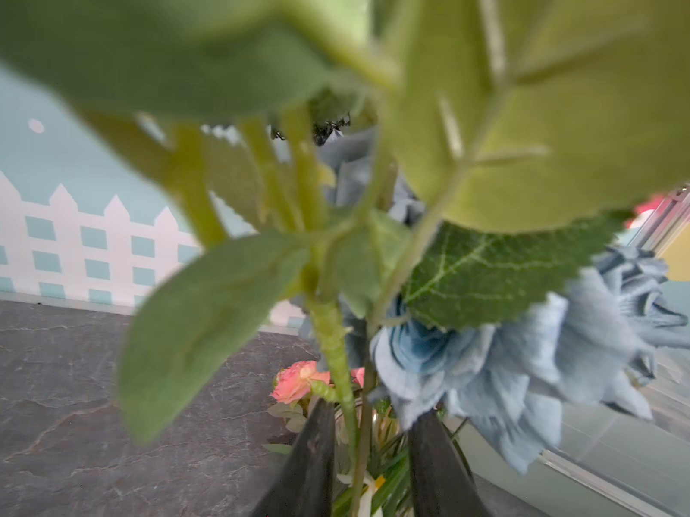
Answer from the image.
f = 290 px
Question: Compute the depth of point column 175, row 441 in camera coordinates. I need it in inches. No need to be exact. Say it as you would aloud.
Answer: Fourteen inches

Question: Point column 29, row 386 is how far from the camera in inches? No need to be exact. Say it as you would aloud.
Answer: Fourteen inches

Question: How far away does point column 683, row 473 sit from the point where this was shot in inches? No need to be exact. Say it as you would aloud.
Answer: Eleven inches

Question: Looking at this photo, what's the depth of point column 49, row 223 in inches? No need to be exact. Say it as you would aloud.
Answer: Seventeen inches

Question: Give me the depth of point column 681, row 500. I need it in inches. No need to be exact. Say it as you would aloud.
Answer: Eleven inches

